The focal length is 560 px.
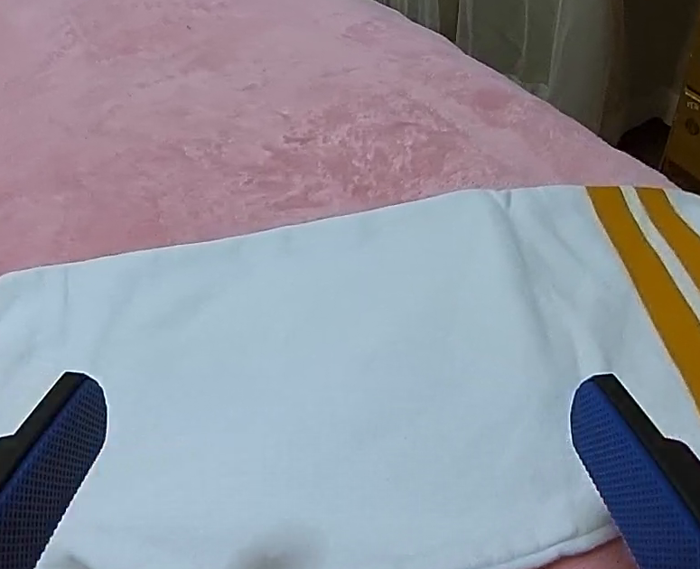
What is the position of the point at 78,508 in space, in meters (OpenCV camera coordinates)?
(-0.101, 0.088, 0.182)

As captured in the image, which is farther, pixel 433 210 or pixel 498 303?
pixel 433 210

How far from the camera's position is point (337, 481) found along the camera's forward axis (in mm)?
179

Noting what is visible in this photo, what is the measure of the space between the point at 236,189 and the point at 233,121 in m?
0.061

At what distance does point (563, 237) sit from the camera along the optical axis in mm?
229

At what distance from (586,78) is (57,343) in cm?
88.4

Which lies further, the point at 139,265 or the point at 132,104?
the point at 132,104

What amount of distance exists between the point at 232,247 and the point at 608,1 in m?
0.767

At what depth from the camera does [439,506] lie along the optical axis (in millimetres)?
169

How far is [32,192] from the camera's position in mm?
303

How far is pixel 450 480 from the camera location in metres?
0.174

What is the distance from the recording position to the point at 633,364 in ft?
0.619

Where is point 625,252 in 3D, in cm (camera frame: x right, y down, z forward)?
(12.0, -1.1, 22.1)

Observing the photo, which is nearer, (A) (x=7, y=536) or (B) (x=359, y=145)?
(A) (x=7, y=536)

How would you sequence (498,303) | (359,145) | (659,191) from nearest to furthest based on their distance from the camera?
1. (498,303)
2. (659,191)
3. (359,145)

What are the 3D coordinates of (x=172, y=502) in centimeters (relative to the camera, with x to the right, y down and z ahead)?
(-6.1, 7.8, 18.0)

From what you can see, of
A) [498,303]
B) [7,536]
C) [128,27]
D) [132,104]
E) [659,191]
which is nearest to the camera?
[7,536]

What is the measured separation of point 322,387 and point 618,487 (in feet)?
0.418

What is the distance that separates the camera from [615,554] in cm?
15.3

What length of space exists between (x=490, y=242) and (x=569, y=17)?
0.734m

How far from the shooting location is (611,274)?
0.705 feet

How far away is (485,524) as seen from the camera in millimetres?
163

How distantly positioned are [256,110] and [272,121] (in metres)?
0.017
